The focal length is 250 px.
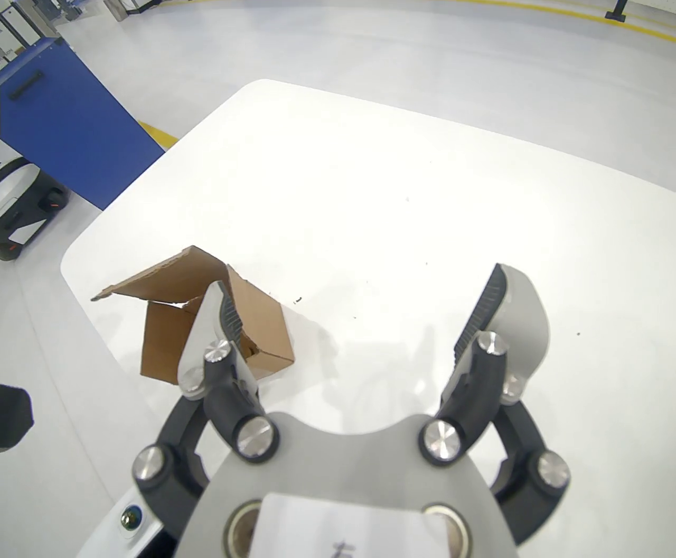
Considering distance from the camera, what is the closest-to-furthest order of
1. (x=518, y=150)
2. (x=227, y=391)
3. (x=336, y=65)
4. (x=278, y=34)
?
(x=227, y=391) → (x=518, y=150) → (x=336, y=65) → (x=278, y=34)

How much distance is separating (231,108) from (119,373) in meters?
1.022

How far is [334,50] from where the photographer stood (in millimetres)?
1979

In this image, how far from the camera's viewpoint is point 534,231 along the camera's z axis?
12.50 inches

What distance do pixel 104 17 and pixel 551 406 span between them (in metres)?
6.913

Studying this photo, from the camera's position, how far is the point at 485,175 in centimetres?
36.9

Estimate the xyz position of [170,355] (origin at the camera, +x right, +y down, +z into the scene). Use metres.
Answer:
(-0.162, 0.085, 0.222)

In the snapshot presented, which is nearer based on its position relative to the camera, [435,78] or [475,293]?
[475,293]

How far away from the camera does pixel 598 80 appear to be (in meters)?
1.356

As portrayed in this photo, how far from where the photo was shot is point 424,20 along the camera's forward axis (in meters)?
1.992

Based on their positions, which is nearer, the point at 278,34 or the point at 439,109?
the point at 439,109

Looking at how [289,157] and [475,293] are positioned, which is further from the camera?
[289,157]

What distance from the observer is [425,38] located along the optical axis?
184.8 centimetres

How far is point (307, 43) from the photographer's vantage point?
212.9 cm

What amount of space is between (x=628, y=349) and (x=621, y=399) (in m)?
0.053

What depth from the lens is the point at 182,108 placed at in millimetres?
1963

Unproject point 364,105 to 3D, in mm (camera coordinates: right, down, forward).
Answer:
(34, -309, 490)

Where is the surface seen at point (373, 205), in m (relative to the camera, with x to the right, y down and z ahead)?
(0.041, -0.087, 0.375)

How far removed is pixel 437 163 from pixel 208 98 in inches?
91.58

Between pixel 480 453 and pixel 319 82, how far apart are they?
85.47 inches

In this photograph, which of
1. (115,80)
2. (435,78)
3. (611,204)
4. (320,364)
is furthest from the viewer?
(115,80)

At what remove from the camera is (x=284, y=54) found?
82.78 inches

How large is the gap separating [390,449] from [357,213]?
338 millimetres
